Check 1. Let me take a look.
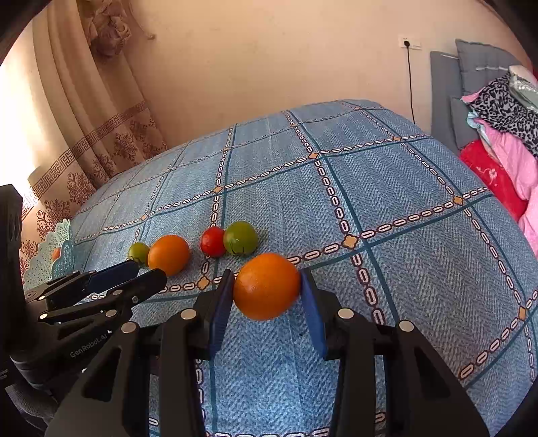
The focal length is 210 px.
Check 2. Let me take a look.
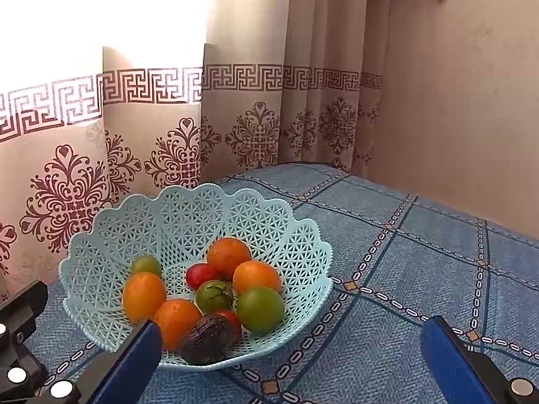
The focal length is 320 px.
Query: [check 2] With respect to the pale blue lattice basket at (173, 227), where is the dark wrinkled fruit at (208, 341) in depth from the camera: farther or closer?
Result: closer
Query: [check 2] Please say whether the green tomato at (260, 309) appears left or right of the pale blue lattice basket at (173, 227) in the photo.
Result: right
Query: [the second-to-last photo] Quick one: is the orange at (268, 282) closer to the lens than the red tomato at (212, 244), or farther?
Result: closer
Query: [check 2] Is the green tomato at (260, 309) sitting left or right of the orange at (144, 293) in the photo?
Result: right
